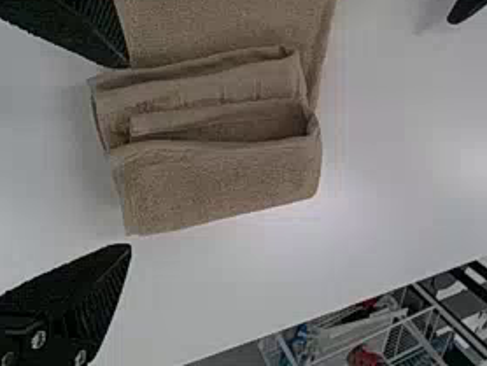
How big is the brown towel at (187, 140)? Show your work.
Physical size ≈ 15.7 cm
Edges: (110, 159), (311, 112)
Apparent size = √((311 - 110)² + (159 - 112)²) = 206 px
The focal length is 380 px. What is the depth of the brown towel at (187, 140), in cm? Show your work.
Distance from the camera = focal length · physical size / apparent size = 380 · 15.7 / 206 = 29.0 cm
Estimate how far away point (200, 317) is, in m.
0.420
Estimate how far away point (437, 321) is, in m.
2.426
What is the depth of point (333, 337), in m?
1.718
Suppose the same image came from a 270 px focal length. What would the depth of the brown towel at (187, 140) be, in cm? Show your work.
Distance from the camera = focal length · physical size / apparent size = 270 · 15.7 / 206 = 20.6 cm
